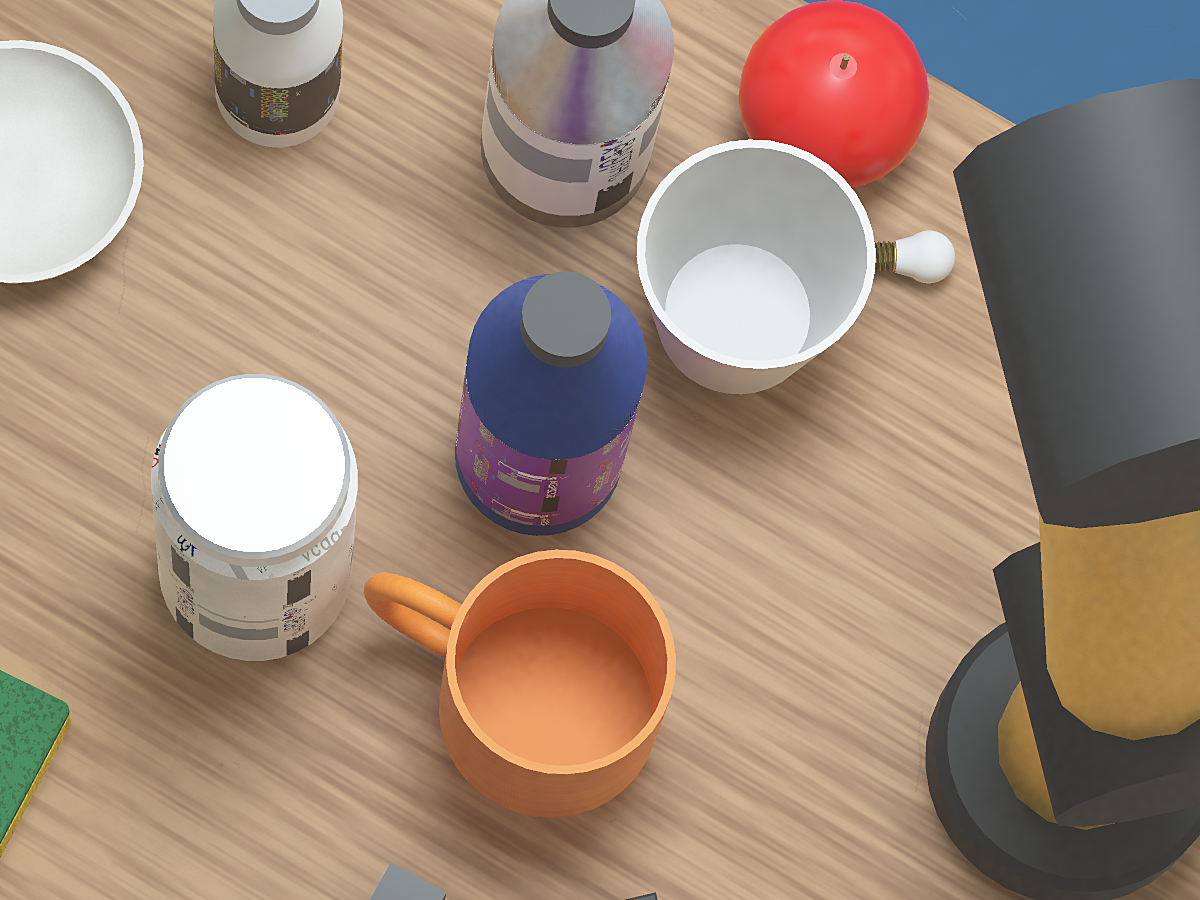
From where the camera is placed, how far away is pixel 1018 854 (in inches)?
71.03

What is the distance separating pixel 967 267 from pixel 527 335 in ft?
0.86

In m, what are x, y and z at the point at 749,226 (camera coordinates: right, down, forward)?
(0.056, -0.083, 1.877)

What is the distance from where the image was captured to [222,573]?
171.4cm

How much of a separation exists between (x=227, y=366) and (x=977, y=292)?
283 millimetres

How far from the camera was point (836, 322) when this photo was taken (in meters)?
1.83

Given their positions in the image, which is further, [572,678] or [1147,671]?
[572,678]

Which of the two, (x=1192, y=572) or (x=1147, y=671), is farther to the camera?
(x=1147, y=671)

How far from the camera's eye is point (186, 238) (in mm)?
1881

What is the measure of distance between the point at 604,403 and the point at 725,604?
153mm

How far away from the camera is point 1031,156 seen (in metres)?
1.21

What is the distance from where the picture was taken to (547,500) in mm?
1810

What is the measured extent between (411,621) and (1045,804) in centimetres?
23.7

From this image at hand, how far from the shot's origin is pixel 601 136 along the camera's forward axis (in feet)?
5.88

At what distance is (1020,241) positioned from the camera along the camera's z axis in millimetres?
1210

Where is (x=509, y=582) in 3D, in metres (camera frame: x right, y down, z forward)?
(-0.032, 0.047, 1.793)

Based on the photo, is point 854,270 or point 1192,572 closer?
point 1192,572
